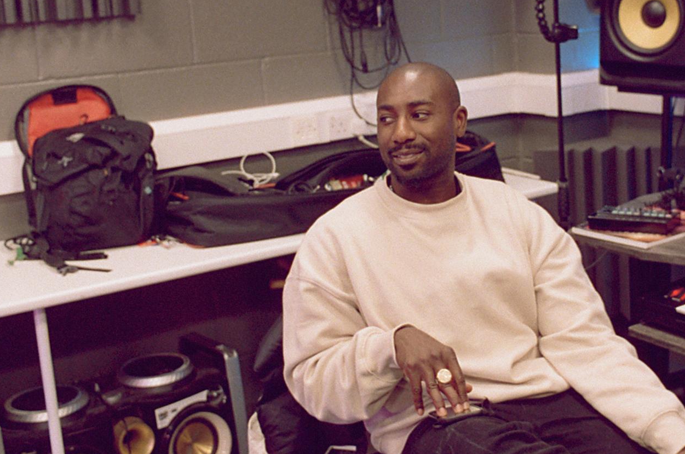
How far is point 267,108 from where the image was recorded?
3052mm

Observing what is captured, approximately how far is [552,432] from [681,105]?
5.50 ft

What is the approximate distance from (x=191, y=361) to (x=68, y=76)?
80cm

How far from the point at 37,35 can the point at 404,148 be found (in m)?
1.29

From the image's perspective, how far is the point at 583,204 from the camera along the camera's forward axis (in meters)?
3.24

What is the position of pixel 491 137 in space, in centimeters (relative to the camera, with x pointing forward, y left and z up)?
(349, -50, 30)

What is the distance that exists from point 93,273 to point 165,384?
39 centimetres

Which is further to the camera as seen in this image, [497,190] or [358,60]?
[358,60]

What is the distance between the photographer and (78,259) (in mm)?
2519

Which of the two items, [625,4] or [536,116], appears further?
[536,116]

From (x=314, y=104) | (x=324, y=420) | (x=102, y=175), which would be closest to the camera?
(x=324, y=420)

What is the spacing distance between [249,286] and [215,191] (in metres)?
0.46

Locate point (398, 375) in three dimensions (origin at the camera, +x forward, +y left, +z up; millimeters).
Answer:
(1683, -91, -236)

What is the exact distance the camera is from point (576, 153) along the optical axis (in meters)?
3.21

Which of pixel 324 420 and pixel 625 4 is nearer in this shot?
pixel 324 420

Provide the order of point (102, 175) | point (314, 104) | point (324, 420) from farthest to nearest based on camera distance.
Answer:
point (314, 104) > point (102, 175) > point (324, 420)

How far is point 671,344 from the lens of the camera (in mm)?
2064

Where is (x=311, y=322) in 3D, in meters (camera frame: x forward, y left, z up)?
(1.79, 0.05, -0.16)

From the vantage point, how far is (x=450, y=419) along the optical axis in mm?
1662

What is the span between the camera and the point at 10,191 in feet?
8.88

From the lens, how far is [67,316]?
9.36ft

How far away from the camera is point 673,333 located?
2090 millimetres

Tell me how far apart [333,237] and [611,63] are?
4.32 feet
